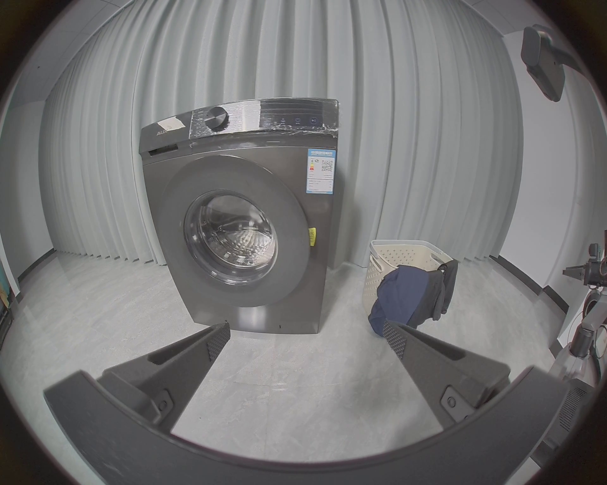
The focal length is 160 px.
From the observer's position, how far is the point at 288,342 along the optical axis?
2.108 feet

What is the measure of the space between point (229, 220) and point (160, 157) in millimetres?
295

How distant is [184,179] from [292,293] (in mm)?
478

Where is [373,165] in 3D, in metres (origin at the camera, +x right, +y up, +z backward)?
(0.419, 0.456, -0.876)

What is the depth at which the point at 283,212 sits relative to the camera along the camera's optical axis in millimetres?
394

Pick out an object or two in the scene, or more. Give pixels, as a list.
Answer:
- machine (247, 215)

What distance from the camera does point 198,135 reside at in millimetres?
326

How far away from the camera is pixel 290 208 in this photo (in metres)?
0.385

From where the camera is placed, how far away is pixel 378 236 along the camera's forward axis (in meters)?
1.120

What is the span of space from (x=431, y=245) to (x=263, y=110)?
943 mm

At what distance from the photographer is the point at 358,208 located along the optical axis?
3.399ft

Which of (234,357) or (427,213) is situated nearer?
(234,357)

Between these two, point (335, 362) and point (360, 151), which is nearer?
point (335, 362)

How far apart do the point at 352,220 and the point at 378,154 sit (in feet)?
1.492

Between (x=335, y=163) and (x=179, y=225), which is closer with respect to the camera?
(x=335, y=163)

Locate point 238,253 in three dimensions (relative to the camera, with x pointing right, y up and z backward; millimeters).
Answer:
(-233, -41, -572)

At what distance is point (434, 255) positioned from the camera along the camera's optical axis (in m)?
0.720

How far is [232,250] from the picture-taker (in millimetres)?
571
